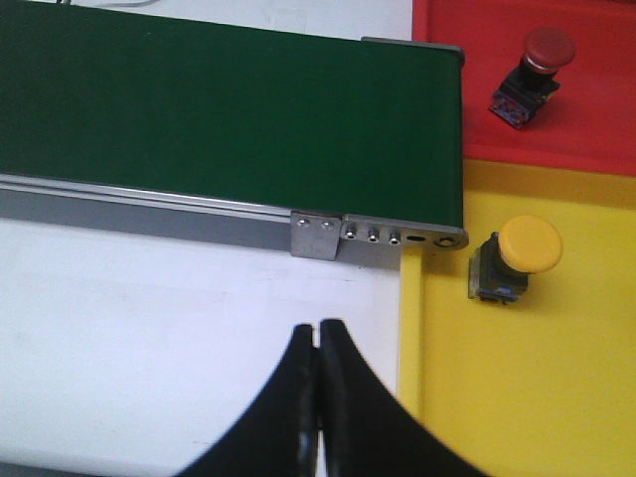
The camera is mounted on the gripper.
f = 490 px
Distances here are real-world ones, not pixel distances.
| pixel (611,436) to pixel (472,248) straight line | 15 centimetres. |
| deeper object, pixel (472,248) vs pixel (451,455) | Pixel (472,248). |
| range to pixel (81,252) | 37 centimetres. |
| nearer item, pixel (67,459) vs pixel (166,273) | Pixel (67,459). |
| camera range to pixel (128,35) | 37 centimetres. |
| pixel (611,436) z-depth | 32 centimetres. |
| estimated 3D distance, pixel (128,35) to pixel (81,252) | 17 centimetres. |
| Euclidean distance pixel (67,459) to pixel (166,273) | 13 centimetres. |
